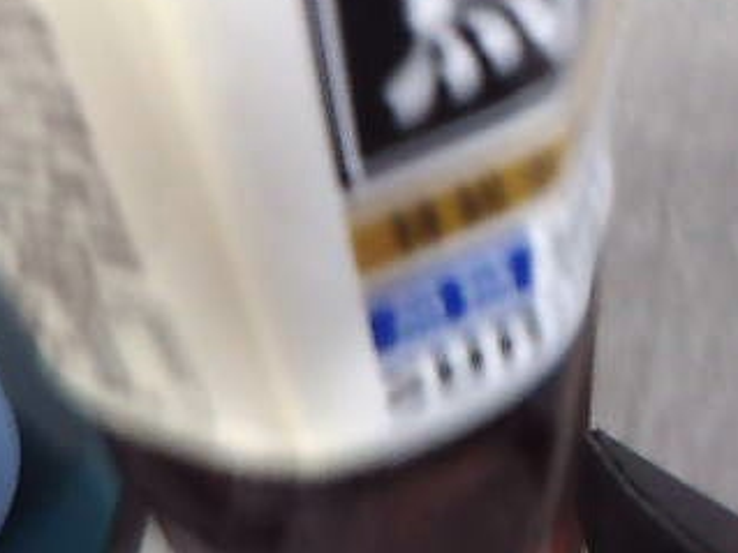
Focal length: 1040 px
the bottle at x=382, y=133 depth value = 3.0 inches.
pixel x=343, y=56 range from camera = 2.7 inches.
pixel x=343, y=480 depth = 4.2 inches.
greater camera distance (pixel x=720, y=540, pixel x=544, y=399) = Pixel x=544, y=399.
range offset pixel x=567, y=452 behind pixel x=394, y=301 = 2.6 inches.
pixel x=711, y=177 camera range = 9.4 inches.
